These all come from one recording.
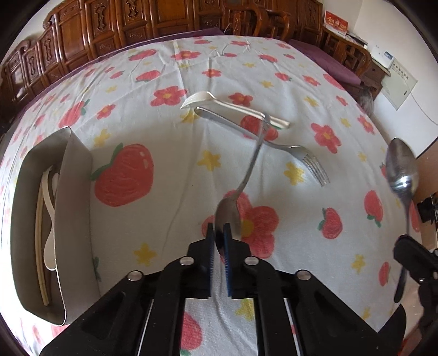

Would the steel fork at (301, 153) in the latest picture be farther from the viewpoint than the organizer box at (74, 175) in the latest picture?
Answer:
yep
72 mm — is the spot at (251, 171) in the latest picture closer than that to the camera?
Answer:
nope
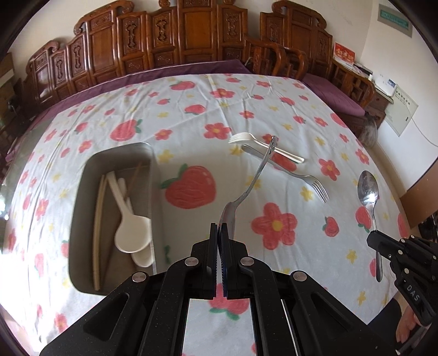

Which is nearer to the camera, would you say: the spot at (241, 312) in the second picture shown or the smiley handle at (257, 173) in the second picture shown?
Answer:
the spot at (241, 312) in the second picture shown
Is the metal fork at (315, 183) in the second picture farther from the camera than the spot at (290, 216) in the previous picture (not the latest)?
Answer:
yep
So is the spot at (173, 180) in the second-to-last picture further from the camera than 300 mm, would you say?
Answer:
nope
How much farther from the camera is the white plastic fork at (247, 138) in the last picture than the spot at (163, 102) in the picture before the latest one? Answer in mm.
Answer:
76 mm
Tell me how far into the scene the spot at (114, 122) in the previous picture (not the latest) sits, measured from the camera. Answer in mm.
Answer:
around 199 mm
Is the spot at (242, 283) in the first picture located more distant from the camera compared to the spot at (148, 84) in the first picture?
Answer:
nope
